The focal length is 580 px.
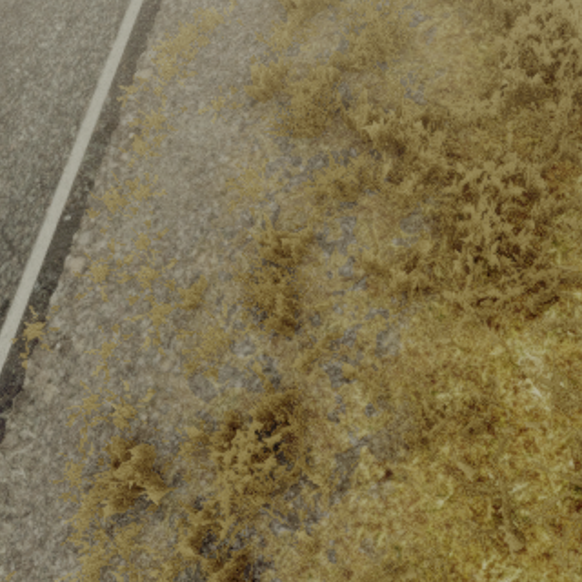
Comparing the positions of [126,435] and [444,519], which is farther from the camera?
[126,435]

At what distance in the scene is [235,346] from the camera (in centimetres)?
492

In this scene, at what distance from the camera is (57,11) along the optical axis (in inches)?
284

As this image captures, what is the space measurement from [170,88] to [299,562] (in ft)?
15.8

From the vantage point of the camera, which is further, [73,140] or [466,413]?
[73,140]

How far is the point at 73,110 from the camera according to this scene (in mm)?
6483

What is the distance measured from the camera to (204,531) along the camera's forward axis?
4486 millimetres

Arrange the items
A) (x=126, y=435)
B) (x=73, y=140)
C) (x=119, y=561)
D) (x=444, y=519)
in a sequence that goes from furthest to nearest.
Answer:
(x=73, y=140)
(x=126, y=435)
(x=119, y=561)
(x=444, y=519)

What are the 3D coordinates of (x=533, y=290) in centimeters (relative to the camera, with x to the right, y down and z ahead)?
(182, -2, 434)

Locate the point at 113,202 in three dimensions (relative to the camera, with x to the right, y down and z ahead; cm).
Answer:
(-178, -91, 583)

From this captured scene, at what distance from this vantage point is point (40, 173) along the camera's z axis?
248 inches

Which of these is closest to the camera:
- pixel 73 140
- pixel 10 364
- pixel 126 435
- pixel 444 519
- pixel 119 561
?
pixel 444 519

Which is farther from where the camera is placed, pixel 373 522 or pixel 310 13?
pixel 310 13

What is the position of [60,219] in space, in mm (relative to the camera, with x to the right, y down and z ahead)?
(-2371, -768, 6012)

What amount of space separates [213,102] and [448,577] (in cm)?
463

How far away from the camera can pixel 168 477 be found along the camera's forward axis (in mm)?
4767

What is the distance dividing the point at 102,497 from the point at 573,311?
390cm

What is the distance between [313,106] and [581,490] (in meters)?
3.53

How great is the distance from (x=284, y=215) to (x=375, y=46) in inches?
69.5

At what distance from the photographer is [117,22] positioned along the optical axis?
266 inches

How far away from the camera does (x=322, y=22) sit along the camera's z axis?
5.76m

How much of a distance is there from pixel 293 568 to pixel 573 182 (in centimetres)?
354

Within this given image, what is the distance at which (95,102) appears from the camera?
6412 mm
